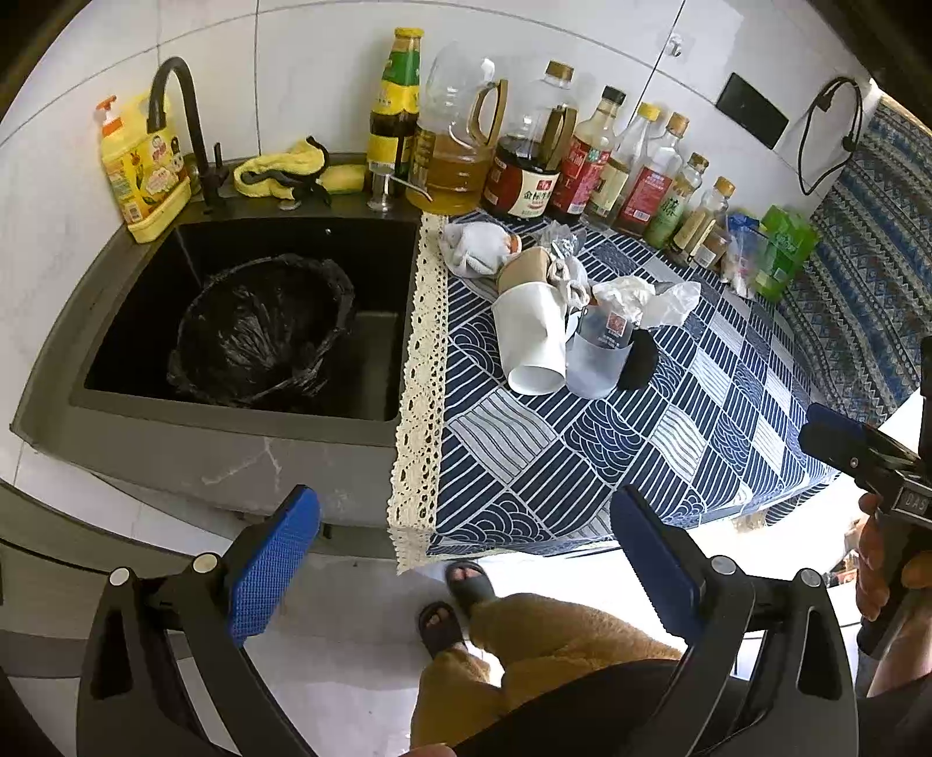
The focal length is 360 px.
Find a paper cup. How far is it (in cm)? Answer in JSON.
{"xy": [529, 314], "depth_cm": 32.5}
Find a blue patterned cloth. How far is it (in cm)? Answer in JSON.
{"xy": [706, 442], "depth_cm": 36.8}
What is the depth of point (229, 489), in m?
0.245
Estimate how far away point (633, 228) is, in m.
0.553
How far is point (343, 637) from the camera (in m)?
0.860
